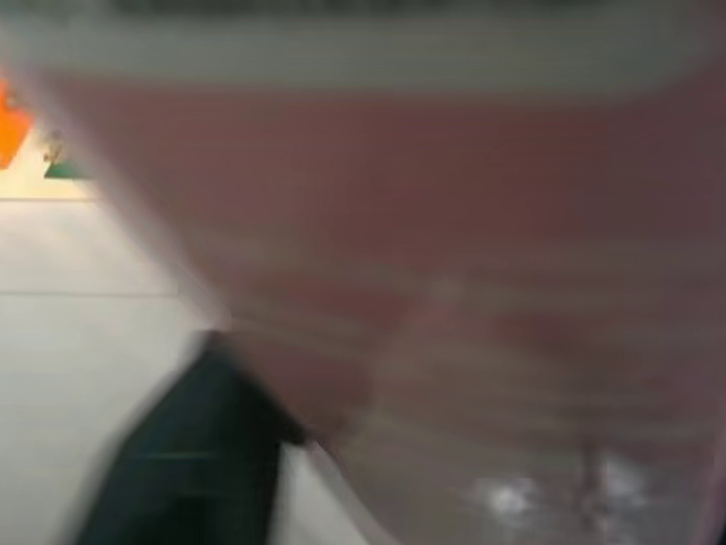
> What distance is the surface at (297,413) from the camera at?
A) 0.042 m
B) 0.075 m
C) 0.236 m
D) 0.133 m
B) 0.075 m
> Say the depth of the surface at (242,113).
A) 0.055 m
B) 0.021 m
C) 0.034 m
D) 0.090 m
A) 0.055 m
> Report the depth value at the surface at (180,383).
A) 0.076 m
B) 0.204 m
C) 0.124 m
A) 0.076 m
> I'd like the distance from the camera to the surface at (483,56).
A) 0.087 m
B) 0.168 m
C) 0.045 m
C) 0.045 m
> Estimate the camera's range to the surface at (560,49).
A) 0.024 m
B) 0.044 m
B) 0.044 m
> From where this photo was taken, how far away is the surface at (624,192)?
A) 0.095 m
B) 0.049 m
B) 0.049 m
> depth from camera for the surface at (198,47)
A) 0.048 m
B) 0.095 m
A) 0.048 m
